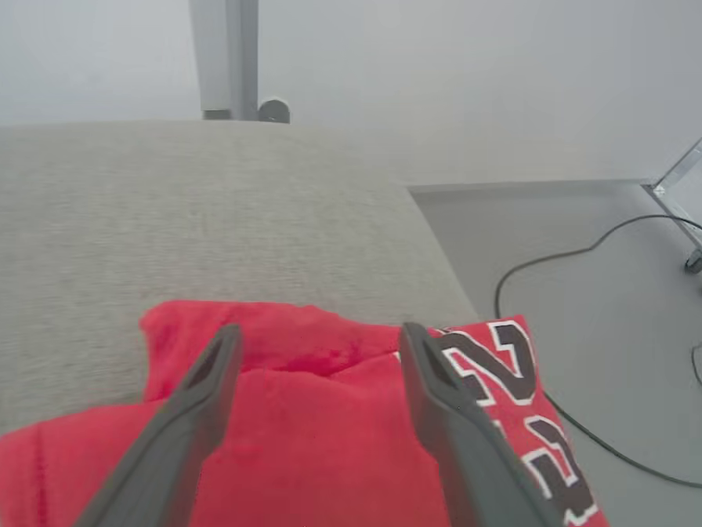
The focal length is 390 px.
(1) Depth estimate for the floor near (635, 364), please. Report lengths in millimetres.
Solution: 621
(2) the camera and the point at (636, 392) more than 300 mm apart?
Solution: yes
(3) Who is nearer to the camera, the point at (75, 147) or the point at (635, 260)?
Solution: point at (75, 147)
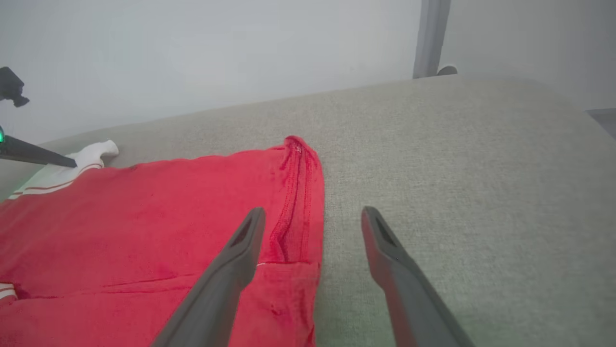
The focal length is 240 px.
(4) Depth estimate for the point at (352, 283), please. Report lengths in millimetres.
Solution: 168
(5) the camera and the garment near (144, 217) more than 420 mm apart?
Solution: no
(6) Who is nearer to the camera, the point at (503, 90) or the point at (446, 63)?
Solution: point at (503, 90)
